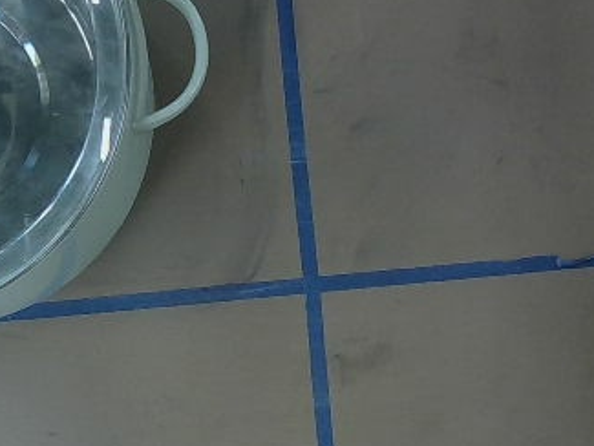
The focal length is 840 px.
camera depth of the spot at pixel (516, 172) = 0.54 metres
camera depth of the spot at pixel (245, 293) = 0.52 metres
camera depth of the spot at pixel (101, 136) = 0.40 metres
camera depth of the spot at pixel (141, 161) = 0.46 metres
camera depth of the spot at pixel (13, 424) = 0.50 metres
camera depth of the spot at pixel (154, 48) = 0.52 metres
